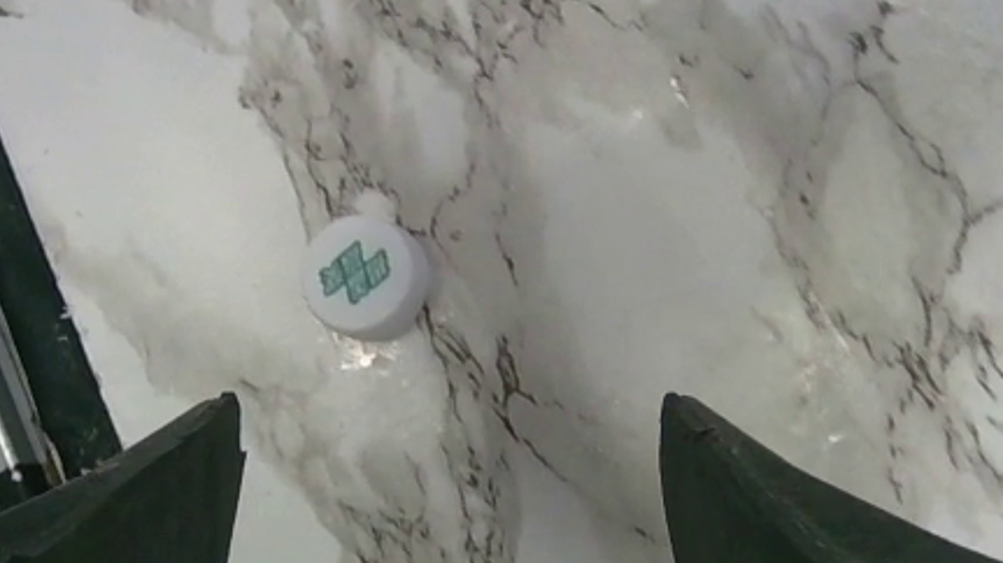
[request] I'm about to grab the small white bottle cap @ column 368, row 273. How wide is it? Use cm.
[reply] Roughly 3.1 cm.
